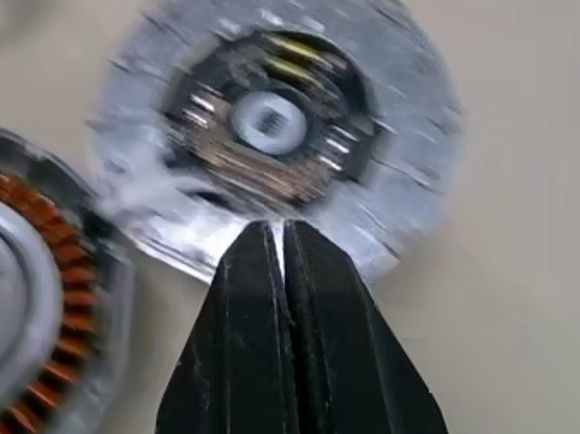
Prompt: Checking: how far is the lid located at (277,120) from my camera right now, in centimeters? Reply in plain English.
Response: The camera is 16.8 cm from the lid located at (277,120).

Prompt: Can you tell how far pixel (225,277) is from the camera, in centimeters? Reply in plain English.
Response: 8.3 cm from the camera.

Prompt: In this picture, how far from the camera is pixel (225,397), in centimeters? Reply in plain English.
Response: I'd estimate 6.8 cm.

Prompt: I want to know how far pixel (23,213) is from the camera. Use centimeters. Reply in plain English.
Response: Looks like 15.2 cm.

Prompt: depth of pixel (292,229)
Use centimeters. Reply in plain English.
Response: Estimated at 9.2 cm.

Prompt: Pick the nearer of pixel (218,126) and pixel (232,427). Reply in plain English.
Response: Pixel (232,427) is nearer.

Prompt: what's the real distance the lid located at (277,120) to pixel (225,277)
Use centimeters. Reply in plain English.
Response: Roughly 9.1 cm in a straight line.

